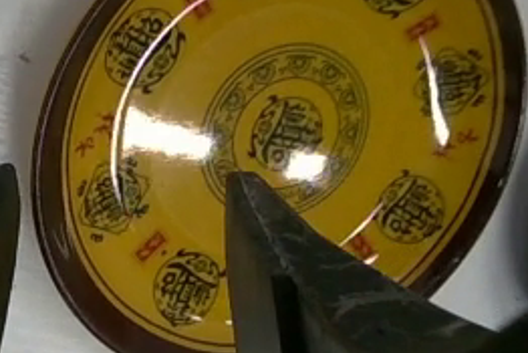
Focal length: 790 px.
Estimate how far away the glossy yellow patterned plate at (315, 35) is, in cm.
22.5
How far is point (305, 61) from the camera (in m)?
0.226
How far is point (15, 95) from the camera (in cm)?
20.7
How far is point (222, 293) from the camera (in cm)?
24.5
